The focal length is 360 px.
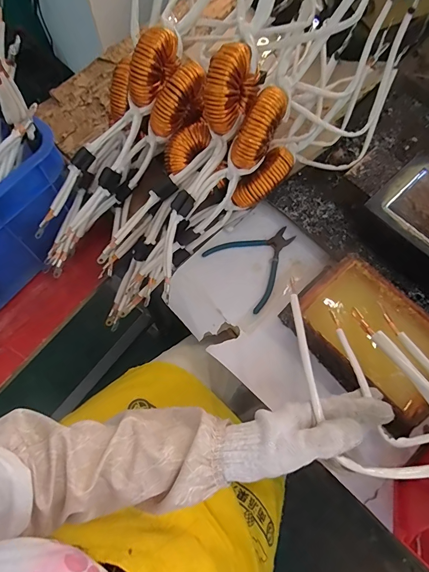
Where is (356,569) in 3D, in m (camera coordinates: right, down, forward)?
(0.426, 0.854, 1.082)

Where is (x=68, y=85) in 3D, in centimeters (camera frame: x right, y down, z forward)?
(-30.0, -41.1, 73.7)

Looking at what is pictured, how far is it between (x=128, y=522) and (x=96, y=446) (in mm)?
115

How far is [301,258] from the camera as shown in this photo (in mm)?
580

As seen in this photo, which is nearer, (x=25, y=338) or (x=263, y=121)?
(x=263, y=121)

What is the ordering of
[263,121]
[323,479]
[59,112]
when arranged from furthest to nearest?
[323,479] → [59,112] → [263,121]

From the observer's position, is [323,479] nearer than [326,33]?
No

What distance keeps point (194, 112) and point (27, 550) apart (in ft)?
1.923

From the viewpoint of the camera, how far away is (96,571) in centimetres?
24.5

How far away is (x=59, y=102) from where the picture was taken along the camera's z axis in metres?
0.726

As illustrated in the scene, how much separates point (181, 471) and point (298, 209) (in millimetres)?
445

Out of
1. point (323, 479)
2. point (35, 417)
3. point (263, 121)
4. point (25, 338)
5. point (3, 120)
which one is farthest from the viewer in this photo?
point (323, 479)

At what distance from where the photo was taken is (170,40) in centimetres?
52.2

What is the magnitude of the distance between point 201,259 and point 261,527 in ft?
1.306

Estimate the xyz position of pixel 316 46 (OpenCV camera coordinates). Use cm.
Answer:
(13.8, -32.4, 48.6)

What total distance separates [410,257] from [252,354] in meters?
0.290

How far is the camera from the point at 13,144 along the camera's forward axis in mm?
473

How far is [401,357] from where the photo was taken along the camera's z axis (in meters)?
0.423

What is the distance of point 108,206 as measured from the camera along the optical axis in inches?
24.47

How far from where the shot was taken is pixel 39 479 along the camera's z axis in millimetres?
318

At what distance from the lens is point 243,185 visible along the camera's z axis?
21.48 inches

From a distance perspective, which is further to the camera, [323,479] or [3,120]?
[323,479]

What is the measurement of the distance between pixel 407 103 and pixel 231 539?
2.606 feet
